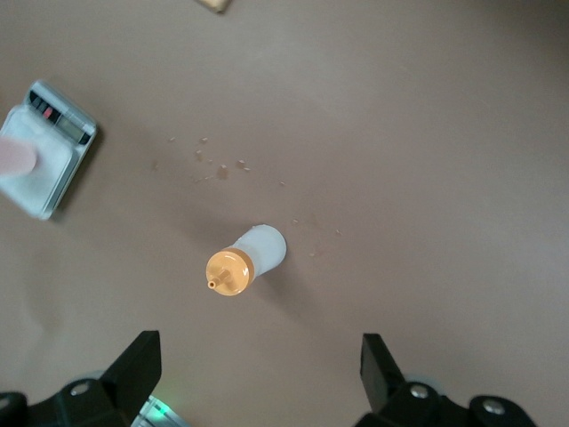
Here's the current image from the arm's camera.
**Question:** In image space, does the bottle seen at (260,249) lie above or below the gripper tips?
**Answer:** In the 2D image, the bottle seen at (260,249) is above the gripper tips.

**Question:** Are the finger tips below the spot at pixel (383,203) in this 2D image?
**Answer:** Yes.

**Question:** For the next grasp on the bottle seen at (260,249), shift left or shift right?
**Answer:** left

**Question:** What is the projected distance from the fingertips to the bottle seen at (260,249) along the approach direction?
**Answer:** About 28.9 centimetres along the axis.

